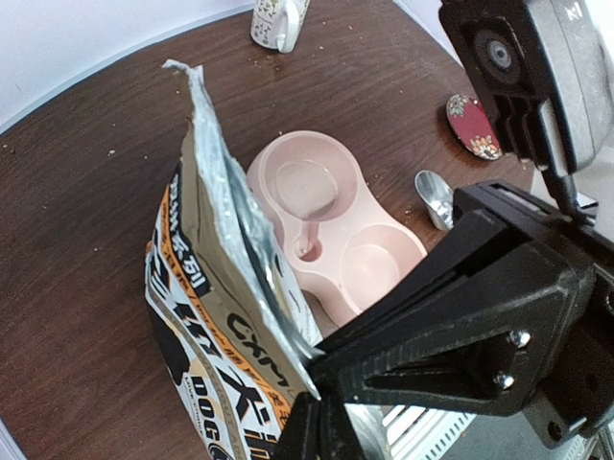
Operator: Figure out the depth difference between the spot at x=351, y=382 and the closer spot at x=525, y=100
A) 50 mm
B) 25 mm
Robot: B) 25 mm
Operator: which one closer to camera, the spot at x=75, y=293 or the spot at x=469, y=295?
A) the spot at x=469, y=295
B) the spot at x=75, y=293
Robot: A) the spot at x=469, y=295
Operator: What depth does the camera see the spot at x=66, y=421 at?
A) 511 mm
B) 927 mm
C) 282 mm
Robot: C) 282 mm
